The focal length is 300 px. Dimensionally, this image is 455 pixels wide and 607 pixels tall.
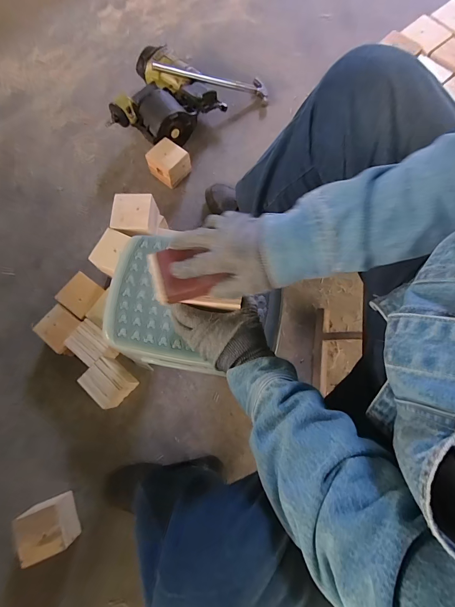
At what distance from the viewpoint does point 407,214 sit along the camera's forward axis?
309 millimetres

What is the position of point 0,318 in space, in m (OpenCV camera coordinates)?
(-0.635, 0.041, 0.847)

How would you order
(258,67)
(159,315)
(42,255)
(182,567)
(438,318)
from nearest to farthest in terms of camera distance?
(438,318) → (182,567) → (159,315) → (42,255) → (258,67)

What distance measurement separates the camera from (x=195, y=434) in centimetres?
76.9

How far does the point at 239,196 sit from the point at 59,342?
1.932 feet

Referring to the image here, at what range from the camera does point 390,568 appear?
192 millimetres

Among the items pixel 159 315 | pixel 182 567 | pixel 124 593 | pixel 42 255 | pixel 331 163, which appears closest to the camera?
pixel 182 567

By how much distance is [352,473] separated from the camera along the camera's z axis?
254 mm

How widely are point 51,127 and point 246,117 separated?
659mm

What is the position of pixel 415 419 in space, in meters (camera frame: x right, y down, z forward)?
(0.143, 0.088, 0.229)

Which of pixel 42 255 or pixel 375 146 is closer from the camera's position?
pixel 375 146

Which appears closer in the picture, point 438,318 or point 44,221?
point 438,318

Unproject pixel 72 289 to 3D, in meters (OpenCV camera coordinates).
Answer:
(-0.400, -0.037, 0.782)

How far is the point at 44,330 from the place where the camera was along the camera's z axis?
76.0 centimetres

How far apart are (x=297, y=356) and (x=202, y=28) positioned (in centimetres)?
123.0

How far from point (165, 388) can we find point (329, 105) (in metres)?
0.697

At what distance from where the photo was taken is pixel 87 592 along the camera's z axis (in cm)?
71.7

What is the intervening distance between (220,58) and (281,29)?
10.68 inches

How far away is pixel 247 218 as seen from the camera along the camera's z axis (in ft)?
1.302

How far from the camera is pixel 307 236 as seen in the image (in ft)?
1.113

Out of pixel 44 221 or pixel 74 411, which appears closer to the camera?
pixel 74 411

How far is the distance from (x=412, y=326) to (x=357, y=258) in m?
0.124

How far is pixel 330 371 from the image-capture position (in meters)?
0.797
